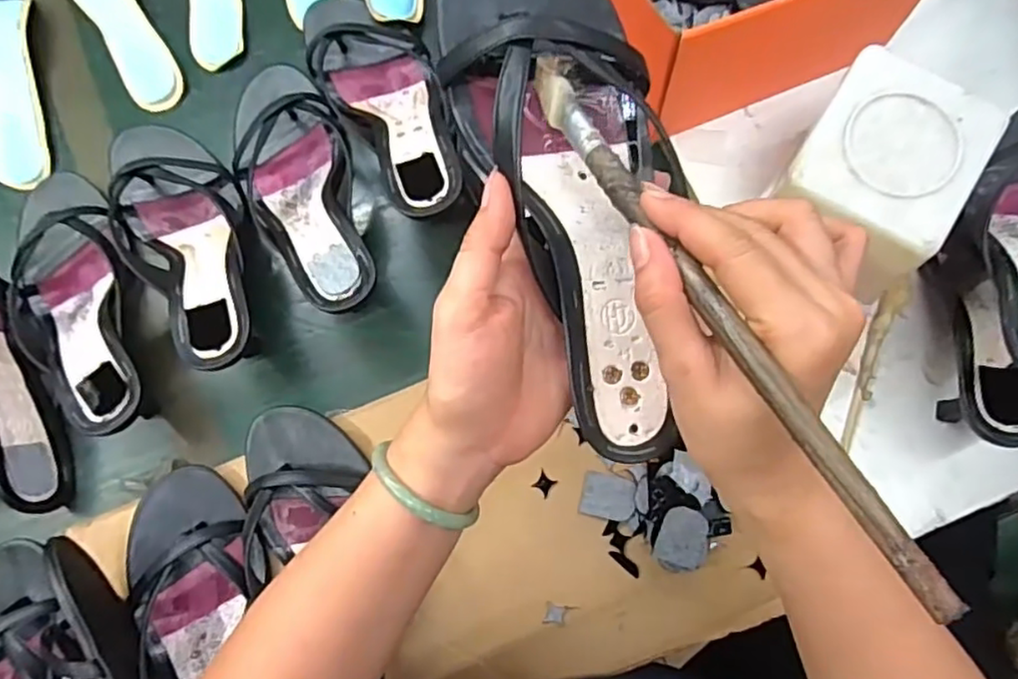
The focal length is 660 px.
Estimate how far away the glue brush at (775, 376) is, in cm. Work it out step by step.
Edges: (535, 65), (950, 623)
Actual size across the line of sight ≈ 26.3 cm
Apparent size = sqrt((950 - 535)^2 + (623 - 65)^2) = 695 px
Depth = focal length * actual size / apparent size = 660 * 26.3 / 695 = 25.0 cm
